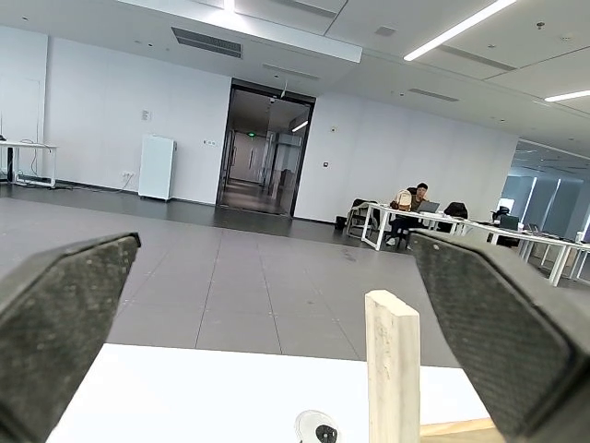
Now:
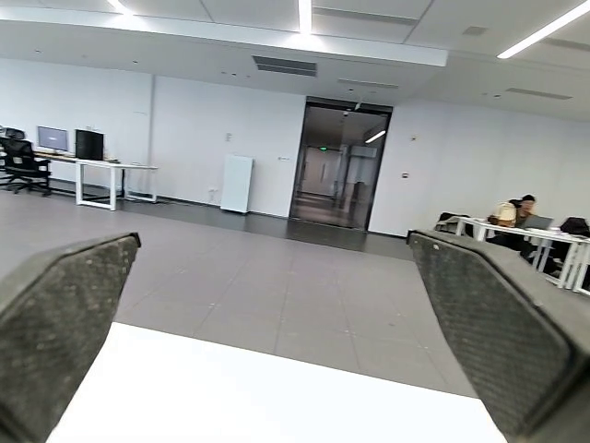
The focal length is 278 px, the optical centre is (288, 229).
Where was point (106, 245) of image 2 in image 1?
on the gripper
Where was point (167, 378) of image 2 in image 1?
hidden
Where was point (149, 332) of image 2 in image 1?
hidden
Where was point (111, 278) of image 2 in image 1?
on the gripper
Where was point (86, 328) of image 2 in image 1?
on the gripper
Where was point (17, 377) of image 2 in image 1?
on the gripper
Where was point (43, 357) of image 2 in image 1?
on the gripper
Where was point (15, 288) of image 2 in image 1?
on the gripper
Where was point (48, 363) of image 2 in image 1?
on the gripper
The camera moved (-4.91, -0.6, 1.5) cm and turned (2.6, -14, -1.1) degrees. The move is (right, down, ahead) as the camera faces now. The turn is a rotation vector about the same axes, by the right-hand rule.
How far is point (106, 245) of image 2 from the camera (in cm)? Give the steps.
In image 1: it moves with the camera, so can't triangulate
Depth ≈ 7.7 cm
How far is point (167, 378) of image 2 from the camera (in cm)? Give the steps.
In image 1: hidden, so can't triangulate
Depth ≈ 38.2 cm
